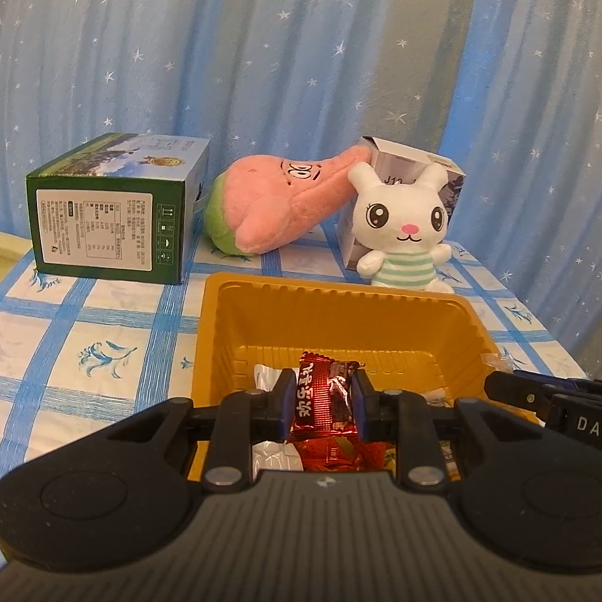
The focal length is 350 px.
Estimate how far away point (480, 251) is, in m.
0.749
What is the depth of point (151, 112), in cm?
57.5
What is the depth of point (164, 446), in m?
0.066
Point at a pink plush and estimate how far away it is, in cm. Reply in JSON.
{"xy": [266, 201], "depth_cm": 41.4}
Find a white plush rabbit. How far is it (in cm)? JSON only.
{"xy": [397, 220], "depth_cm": 39.2}
